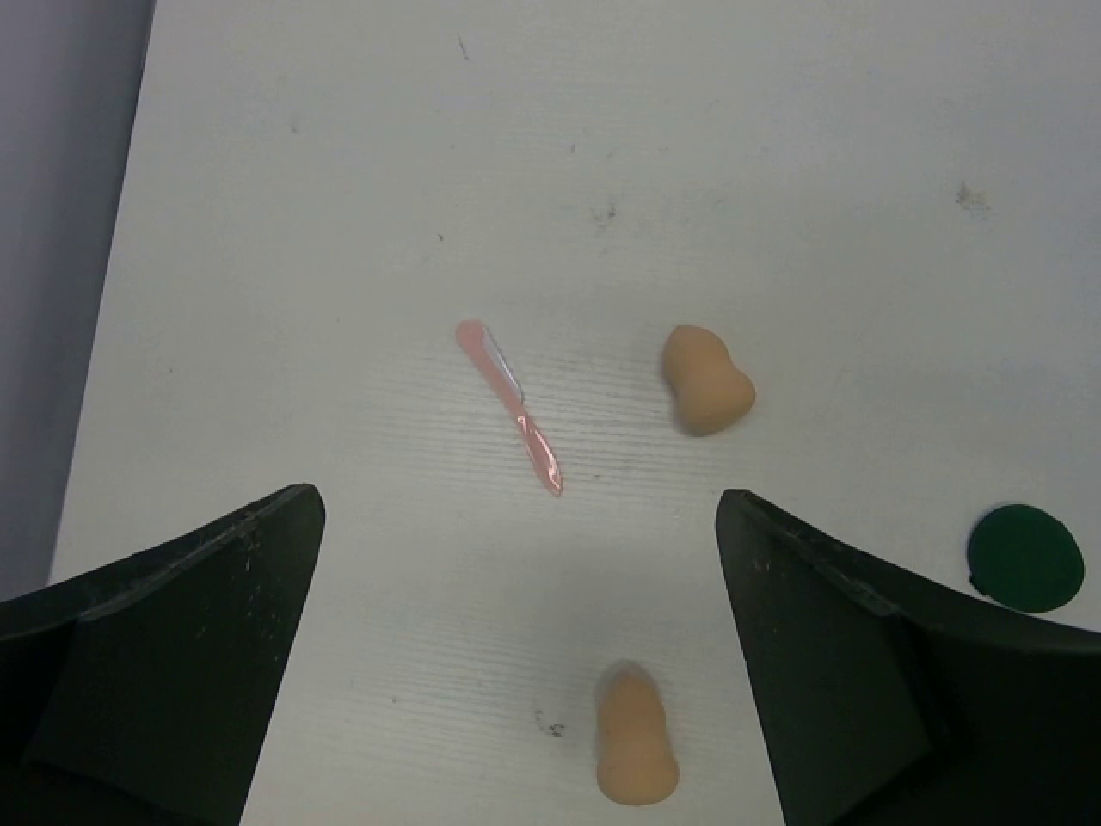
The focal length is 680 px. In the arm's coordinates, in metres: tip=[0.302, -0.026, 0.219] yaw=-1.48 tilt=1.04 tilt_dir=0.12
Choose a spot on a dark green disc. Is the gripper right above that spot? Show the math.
Dark green disc: pixel (1026, 563)
Spot straight below the gripper: (549, 517)
Offset right in the picture ≈ 0.236 m
Offset up in the picture ≈ -0.021 m
Picture right, in the arm's axes = (cos(yaw), sin(yaw)) = (cos(-1.48), sin(-1.48)) = (0.091, -0.996)
Picture up, in the arm's axes = (-sin(yaw), cos(yaw)) = (0.996, 0.091)
Move = offset right * picture right + offset up * picture up = 0.236 * (0.091, -0.996) + (-0.021) * (0.996, 0.091) = (0.001, -0.237) m
Target = tip + move = (0.302, -0.026) + (0.001, -0.237) = (0.303, -0.263) m
Distance to move = sqrt(0.001^2 + (-0.237)^2) = 0.237 m
Lined up (within 0.02 m)? 0.237 >= 0.02, so no
